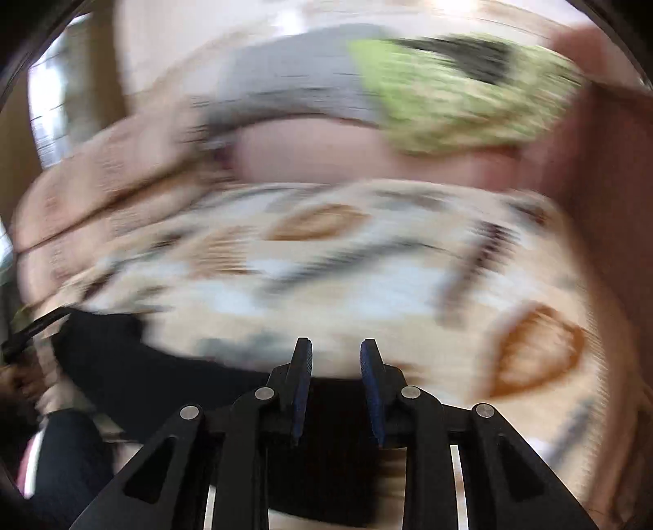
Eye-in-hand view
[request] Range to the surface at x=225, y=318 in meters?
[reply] 0.286 metres.
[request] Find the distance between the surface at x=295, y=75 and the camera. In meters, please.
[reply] 0.458 metres.
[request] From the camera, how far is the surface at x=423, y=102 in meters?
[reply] 0.351 metres.
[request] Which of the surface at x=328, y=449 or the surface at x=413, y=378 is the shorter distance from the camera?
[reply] The surface at x=328, y=449.
